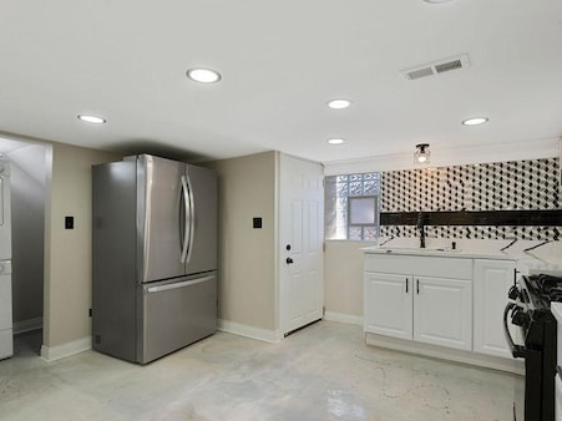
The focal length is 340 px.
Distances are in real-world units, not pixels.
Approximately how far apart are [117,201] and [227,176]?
123 cm

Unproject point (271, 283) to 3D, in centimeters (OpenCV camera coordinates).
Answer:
(-10, 78, 361)

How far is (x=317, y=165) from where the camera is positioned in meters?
4.30

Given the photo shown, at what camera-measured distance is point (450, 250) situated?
10.9ft

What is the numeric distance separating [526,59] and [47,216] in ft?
12.3

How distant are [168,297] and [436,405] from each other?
2.38 meters

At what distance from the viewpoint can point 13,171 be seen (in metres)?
4.03

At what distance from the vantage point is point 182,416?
2.20 m

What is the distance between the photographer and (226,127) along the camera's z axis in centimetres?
273

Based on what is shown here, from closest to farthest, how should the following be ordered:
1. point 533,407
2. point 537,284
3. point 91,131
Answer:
1. point 533,407
2. point 537,284
3. point 91,131

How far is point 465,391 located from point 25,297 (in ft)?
15.3

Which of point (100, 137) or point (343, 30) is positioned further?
point (100, 137)

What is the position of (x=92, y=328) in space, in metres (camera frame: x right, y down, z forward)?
(-1.84, 1.16, 3.39)

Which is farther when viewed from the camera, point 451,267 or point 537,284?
point 451,267

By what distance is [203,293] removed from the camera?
11.9ft

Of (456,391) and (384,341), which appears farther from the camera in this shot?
(384,341)

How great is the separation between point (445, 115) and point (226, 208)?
2516 millimetres

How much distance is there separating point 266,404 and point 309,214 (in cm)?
227

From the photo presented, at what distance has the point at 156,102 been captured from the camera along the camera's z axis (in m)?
2.20

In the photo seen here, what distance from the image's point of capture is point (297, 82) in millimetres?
1866

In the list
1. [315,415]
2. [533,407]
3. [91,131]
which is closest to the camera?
[533,407]

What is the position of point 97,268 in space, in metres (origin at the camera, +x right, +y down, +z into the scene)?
(-1.78, 0.57, 3.36)

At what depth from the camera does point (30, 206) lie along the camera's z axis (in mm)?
4187
